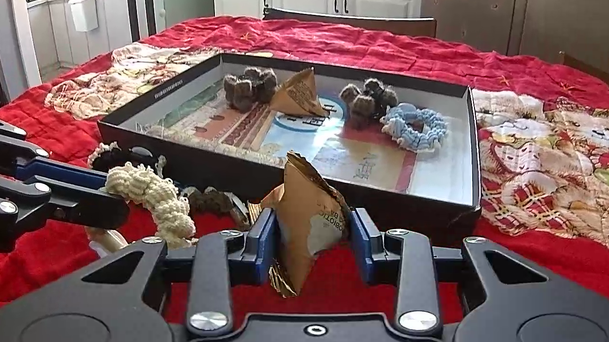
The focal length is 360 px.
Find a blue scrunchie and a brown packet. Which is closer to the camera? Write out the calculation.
Blue scrunchie: at (398, 119), depth ≈ 31.8 cm
Brown packet: at (294, 97), depth ≈ 35.9 cm
Compare the depths: 31.8 < 35.9
Closer to the camera: blue scrunchie
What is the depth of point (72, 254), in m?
0.195
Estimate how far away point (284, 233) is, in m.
0.135
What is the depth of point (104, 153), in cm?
25.2
